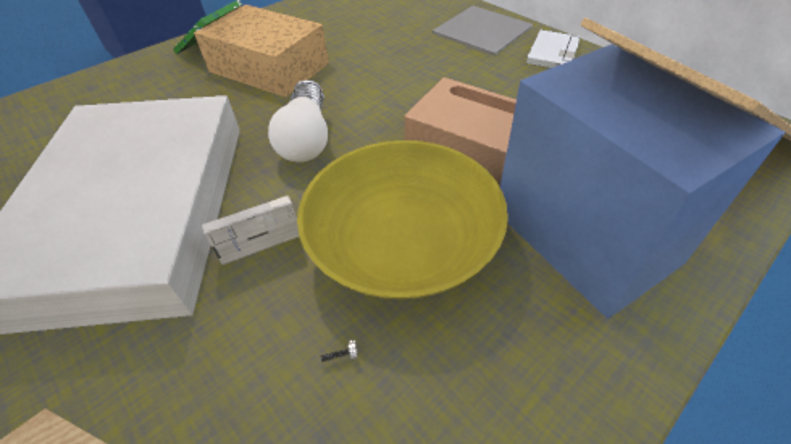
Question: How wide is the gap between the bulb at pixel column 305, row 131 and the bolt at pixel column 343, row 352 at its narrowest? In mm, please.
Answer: 146

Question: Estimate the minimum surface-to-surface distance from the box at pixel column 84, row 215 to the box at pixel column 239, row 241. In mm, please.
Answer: 8

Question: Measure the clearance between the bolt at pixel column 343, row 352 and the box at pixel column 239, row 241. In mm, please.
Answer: 86

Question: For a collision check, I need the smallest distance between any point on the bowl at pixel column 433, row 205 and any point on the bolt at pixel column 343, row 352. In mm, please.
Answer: 25

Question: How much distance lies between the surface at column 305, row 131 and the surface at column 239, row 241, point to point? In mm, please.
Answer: 91

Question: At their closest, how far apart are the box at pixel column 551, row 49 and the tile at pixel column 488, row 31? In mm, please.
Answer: 16

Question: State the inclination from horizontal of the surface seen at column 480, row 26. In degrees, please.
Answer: 0

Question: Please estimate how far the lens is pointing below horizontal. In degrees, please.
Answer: 49

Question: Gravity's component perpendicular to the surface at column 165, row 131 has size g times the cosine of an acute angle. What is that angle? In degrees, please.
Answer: 0

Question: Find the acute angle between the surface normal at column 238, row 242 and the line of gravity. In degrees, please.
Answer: 90

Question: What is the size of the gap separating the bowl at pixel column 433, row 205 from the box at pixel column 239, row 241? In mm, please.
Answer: 5

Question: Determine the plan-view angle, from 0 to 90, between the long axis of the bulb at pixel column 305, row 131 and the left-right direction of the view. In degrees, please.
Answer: 89

